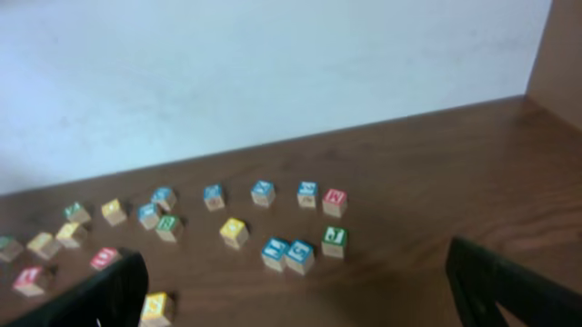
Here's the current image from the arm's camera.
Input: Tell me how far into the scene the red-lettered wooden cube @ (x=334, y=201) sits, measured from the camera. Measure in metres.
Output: 0.465 metres
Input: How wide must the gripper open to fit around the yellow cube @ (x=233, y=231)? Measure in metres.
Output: 0.041 metres
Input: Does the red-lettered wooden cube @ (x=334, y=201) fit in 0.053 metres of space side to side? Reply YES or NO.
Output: YES
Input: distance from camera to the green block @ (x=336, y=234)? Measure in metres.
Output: 0.415 metres
